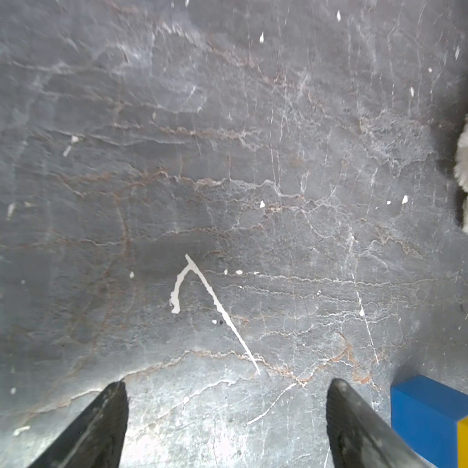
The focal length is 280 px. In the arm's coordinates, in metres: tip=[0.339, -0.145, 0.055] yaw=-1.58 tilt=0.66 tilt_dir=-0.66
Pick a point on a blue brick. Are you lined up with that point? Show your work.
Blue brick: at (426, 419)
Spot straight below the gripper: (189, 359)
Offset right in the picture ≈ 0.138 m
Offset up in the picture ≈ -0.047 m
Picture right, in the arm's axes = (cos(yaw), sin(yaw)) = (cos(-1.58), sin(-1.58)) = (-0.009, -1.000)
Picture up, in the arm's axes = (-sin(yaw), cos(yaw)) = (1.000, -0.009)
Move = offset right × picture right + offset up × picture up = 0.138 × (-0.009, -1.000) + (-0.047) × (1.000, -0.009) = (-0.048, -0.138) m
Goal = tip + move = (0.339, -0.145) + (-0.048, -0.138) = (0.291, -0.283) m
Length of the move = √((-0.048)² + (-0.138)²) = 0.146 m
Lined up (within 0.02 m)? 0.146 ≥ 0.02, so no
